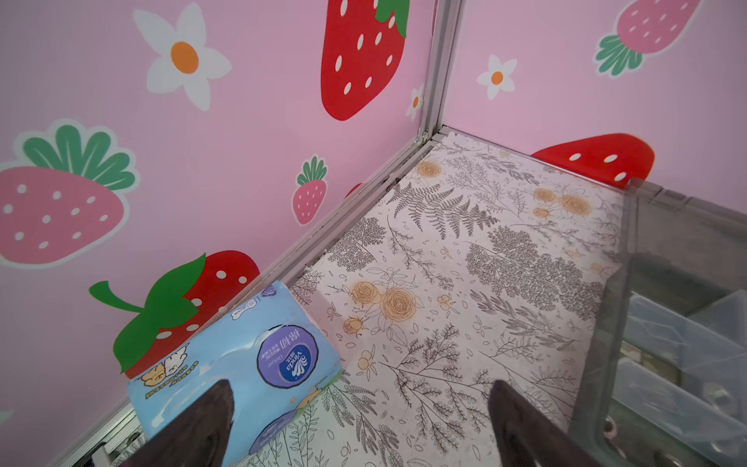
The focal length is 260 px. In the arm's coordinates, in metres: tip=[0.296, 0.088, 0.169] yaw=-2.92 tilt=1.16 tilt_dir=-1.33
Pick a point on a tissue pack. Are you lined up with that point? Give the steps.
Tissue pack: at (242, 364)
Where the gripper would land if lowered vertically: (368, 444)
Error right in the picture: about -0.092 m
Error up in the picture: about 0.041 m
Picture right, in the arm's axes = (cos(yaw), sin(yaw)) = (cos(-2.92), sin(-2.92)) = (-0.976, -0.220)
Picture up, in the arm's axes = (-sin(yaw), cos(yaw)) = (0.220, -0.976)
Move = error right * picture right + error up * picture up = -0.092 * (-0.976, -0.220) + 0.041 * (0.220, -0.976) = (0.099, -0.020) m
New position = tip + move = (0.296, 0.088) + (0.099, -0.020) = (0.395, 0.068) m
Distance to move = sqrt(0.099^2 + (-0.020)^2) = 0.101 m
Lined up (within 0.02 m)? 0.101 >= 0.02, so no
